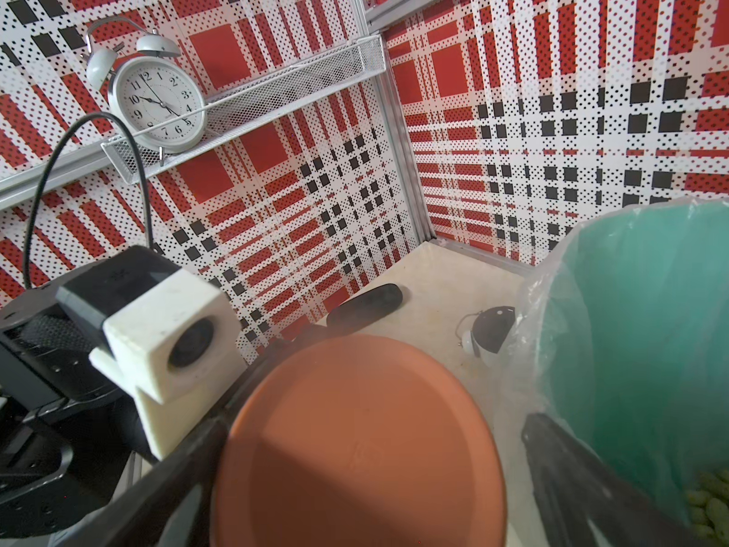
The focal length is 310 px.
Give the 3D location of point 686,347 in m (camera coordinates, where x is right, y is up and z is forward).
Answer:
(0.246, -0.053, 0.227)

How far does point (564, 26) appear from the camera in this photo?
368 millimetres

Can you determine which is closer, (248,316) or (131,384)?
(131,384)

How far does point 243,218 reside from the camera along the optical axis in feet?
1.97

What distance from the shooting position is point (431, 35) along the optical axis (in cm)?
51.6

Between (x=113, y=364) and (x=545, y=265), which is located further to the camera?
(x=545, y=265)

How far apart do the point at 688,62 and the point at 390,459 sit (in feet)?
1.54

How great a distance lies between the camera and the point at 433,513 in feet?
0.25

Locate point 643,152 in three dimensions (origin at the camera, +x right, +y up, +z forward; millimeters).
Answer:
(354, 143, 376)

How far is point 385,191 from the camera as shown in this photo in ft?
2.45

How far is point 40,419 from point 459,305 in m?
0.54

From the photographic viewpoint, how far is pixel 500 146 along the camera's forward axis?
529 millimetres

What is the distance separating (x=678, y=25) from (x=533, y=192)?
0.836ft

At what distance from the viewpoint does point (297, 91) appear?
54.1cm

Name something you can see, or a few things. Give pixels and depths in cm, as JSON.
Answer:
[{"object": "bin", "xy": [689, 331], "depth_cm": 22.1}]

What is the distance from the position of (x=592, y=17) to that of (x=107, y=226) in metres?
0.72

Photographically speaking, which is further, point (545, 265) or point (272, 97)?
point (272, 97)

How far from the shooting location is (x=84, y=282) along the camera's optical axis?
10.6 cm
